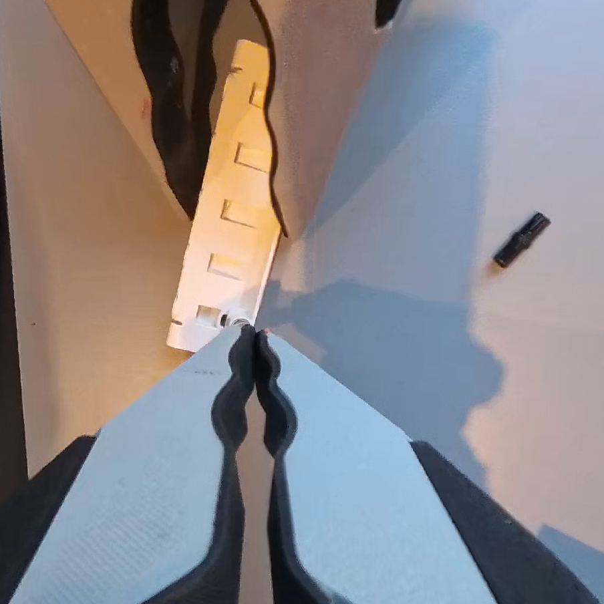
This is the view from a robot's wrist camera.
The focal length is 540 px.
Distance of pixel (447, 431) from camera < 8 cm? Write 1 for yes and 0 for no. 0
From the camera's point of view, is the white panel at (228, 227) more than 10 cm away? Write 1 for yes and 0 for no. 1
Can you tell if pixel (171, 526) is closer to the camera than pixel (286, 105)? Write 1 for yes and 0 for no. 1
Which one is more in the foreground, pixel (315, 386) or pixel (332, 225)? Pixel (315, 386)
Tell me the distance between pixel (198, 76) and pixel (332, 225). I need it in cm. Approx. 6.0 cm
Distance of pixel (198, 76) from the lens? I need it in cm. Approx. 17.3 cm
